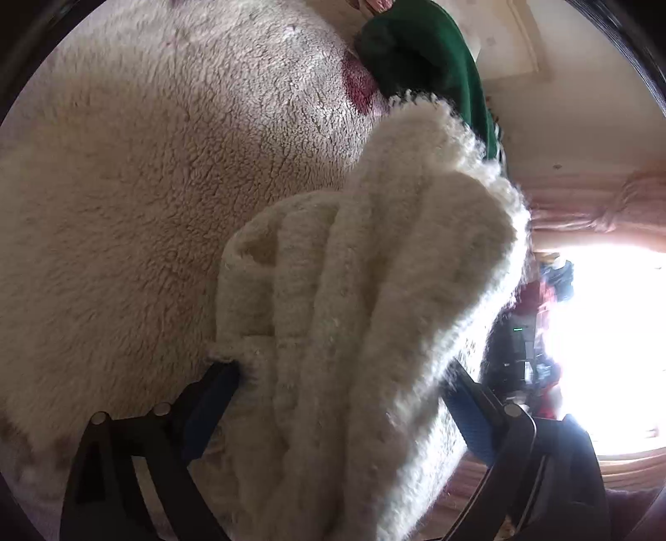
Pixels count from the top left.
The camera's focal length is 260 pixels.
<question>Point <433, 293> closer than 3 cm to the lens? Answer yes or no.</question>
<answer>No.</answer>
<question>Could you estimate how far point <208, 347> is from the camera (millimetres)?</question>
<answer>111 mm or so.</answer>
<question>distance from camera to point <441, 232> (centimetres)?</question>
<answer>The camera is 7.5 cm from point <441, 232>.</answer>
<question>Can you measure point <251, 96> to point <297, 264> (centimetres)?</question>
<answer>Around 10.9 cm, point to point.</answer>
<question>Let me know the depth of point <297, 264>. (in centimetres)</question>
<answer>Approximately 10.2 cm.</answer>
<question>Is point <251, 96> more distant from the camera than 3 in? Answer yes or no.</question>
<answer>Yes.</answer>
